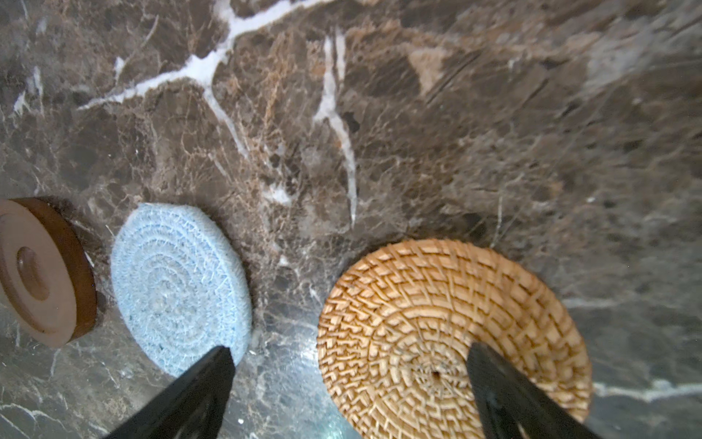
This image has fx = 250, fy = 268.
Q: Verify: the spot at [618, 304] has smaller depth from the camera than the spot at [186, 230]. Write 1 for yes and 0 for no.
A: 1
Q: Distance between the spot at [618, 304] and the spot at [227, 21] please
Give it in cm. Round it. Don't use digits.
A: nineteen centimetres
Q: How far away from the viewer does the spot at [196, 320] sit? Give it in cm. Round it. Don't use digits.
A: fourteen centimetres
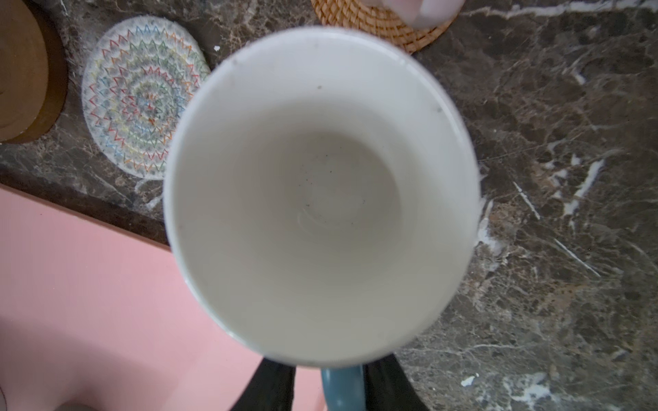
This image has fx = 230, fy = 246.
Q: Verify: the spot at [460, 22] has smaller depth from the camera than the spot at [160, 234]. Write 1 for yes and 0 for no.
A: 1
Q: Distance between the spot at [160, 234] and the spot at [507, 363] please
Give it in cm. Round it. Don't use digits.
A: twenty-nine centimetres
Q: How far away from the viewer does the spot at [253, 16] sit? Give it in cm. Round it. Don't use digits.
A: sixteen centimetres
